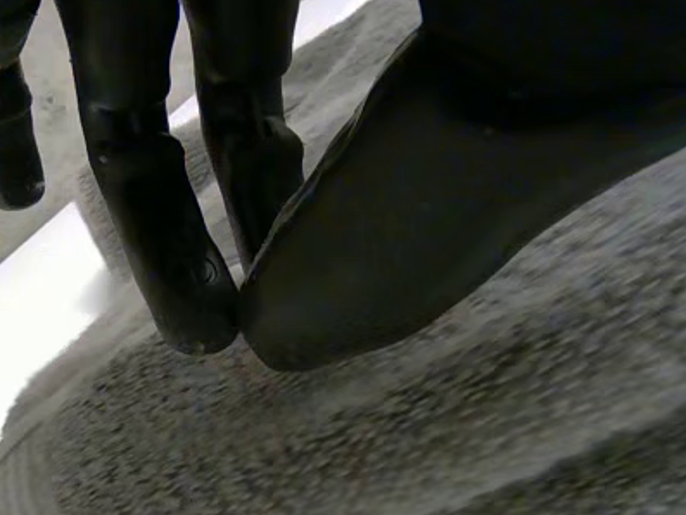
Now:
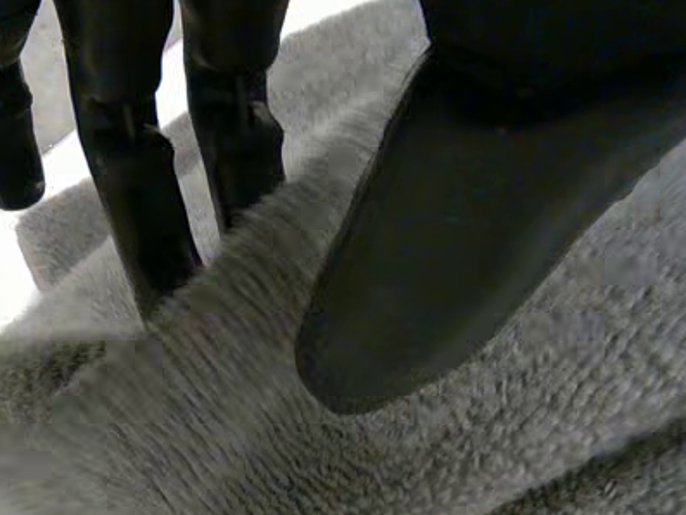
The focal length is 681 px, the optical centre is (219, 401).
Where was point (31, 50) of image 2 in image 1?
hidden
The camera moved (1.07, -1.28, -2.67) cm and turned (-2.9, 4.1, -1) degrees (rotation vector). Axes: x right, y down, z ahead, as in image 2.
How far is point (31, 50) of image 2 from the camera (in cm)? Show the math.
Match in image 1: hidden, so can't triangulate
Estimated depth ≈ 62.8 cm
